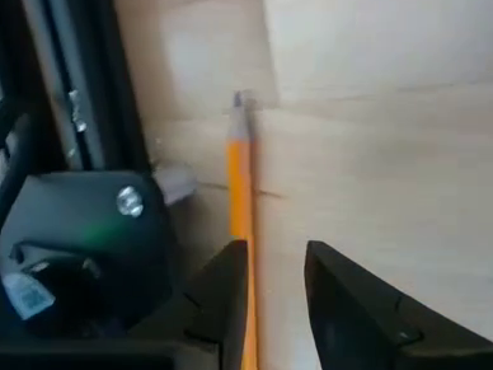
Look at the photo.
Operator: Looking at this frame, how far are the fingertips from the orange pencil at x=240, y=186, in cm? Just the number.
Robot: 3.1
